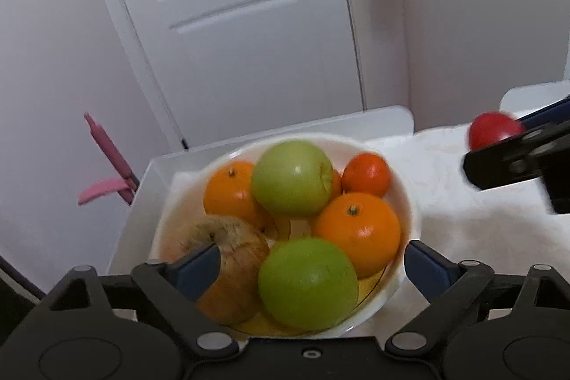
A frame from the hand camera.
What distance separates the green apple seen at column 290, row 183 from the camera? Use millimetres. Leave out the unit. 204
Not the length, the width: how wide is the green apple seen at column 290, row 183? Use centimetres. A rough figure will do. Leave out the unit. 5
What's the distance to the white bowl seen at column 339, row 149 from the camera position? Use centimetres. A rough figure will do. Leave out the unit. 29
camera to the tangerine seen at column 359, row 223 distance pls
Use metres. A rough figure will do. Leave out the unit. 0.20
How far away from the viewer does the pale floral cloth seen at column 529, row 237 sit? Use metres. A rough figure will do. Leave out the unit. 0.21
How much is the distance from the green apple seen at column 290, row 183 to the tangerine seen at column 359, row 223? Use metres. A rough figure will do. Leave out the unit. 0.05
